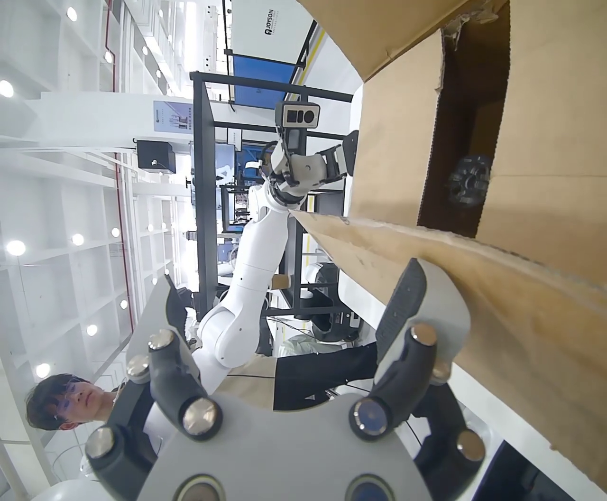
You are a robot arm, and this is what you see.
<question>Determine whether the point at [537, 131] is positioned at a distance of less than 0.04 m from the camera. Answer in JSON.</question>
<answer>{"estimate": false}</answer>
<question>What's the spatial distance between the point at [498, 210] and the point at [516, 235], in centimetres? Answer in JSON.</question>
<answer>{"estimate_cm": 1.7}</answer>
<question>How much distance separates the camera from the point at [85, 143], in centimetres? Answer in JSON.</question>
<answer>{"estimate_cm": 287.0}</answer>
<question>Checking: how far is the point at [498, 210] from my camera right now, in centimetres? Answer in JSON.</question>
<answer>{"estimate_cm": 12.1}</answer>
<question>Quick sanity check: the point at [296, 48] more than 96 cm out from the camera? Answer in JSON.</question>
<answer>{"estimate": true}</answer>
